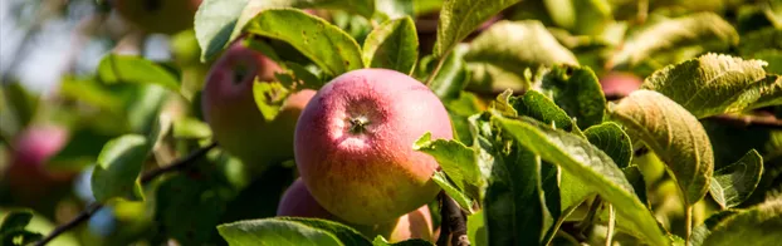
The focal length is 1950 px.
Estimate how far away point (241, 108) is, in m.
0.997
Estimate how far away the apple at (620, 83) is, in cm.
111.6
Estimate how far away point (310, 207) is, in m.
0.912
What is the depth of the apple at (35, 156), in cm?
178.7
